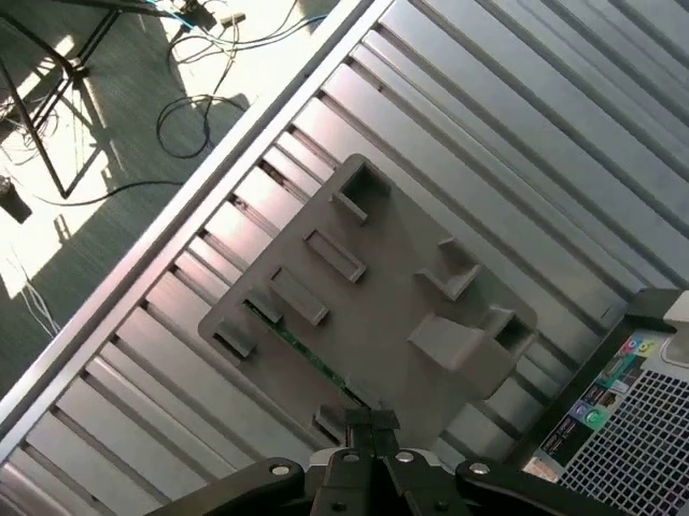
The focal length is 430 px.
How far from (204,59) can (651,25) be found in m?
1.115

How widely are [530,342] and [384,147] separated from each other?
200mm

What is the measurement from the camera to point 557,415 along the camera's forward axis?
1.165 ft

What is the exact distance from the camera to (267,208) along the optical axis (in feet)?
1.212

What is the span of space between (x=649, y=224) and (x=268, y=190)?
338mm

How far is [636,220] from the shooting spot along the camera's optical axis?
0.375 metres

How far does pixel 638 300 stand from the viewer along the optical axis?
0.354 m

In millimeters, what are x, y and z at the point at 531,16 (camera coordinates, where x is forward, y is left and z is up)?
(376, -168, 221)

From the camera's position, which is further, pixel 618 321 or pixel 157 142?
pixel 157 142

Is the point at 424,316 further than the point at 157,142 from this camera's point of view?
No

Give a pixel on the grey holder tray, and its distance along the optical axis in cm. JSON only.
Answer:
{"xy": [399, 321], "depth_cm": 36.4}

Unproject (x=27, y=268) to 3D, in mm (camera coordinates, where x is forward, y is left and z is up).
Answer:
(1181, 883, -11)

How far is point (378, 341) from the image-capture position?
363mm

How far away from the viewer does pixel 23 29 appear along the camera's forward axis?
989 mm

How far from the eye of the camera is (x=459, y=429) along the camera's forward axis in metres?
0.371

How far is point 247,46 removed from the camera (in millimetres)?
1198

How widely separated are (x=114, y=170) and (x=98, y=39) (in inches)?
14.18

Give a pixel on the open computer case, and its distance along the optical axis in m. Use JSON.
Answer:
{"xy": [636, 429], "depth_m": 0.289}

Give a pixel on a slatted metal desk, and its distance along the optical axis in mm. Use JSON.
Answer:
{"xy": [505, 141], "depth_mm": 374}

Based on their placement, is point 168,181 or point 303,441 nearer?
point 303,441
